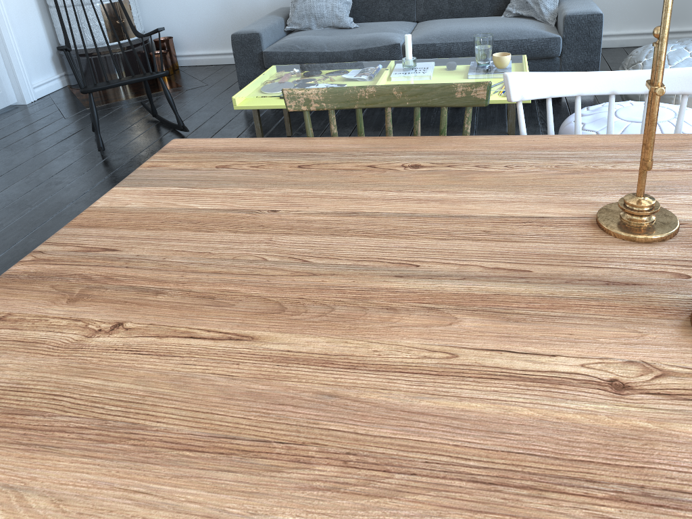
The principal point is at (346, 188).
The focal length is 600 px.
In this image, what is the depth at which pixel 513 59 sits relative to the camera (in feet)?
38.7

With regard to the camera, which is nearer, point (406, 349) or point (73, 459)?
point (73, 459)

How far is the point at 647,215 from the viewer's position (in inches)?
34.4

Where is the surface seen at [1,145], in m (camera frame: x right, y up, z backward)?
(-2.25, 0.28, -3.88)

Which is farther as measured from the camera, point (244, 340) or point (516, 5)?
point (516, 5)

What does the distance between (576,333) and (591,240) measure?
0.22m

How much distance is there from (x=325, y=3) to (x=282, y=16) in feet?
1.31

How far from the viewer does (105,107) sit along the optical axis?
4464 mm

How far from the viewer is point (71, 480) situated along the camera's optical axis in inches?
22.5

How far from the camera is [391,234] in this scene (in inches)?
37.2

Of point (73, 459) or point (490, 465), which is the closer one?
point (490, 465)

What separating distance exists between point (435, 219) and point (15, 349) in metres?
0.63

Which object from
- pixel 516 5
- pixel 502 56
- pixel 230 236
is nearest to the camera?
pixel 230 236

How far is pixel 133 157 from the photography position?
11.3ft

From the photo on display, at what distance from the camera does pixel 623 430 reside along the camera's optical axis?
57cm

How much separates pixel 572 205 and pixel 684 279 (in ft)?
0.75

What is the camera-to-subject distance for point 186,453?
0.59 meters

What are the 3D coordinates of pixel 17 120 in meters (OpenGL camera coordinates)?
(-2.41, 0.50, -4.38)

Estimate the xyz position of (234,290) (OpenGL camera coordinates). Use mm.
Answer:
(-158, -145, -844)

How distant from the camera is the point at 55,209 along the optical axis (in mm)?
2890

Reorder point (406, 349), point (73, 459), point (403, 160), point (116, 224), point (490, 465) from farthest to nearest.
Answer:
1. point (403, 160)
2. point (116, 224)
3. point (406, 349)
4. point (73, 459)
5. point (490, 465)

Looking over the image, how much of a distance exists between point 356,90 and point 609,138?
21.4 inches

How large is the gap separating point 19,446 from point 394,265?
1.65ft
